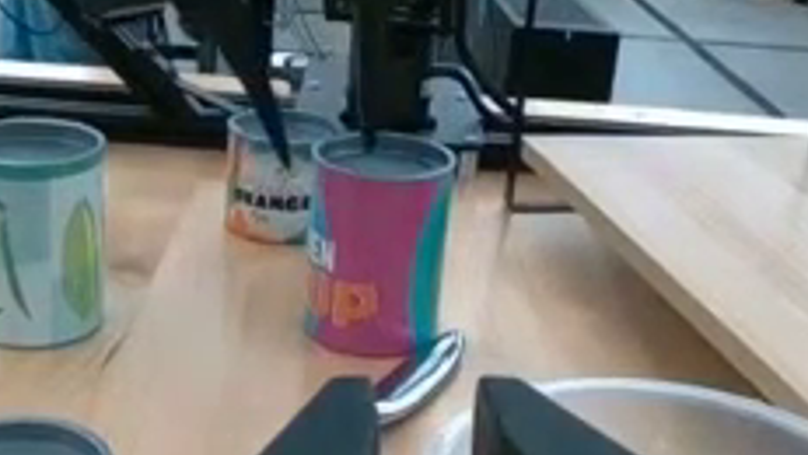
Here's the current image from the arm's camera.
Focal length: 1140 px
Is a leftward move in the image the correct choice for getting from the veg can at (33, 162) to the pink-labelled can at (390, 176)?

no

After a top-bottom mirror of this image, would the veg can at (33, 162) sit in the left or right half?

left

